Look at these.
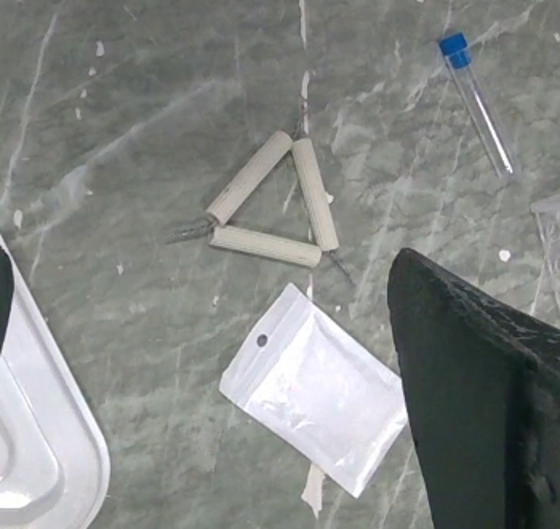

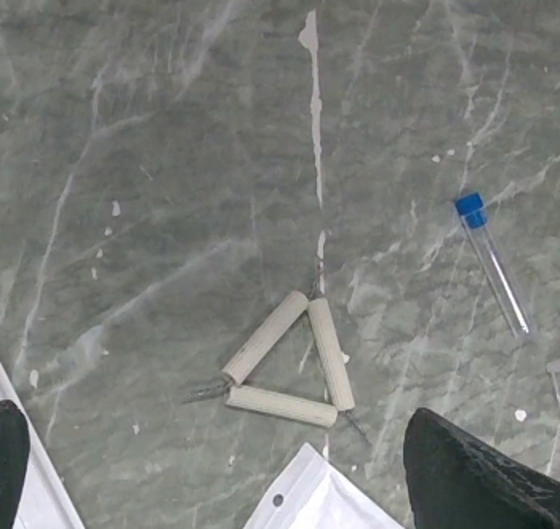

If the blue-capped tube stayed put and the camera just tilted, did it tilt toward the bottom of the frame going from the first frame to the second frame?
no

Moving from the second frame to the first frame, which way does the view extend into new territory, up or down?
down

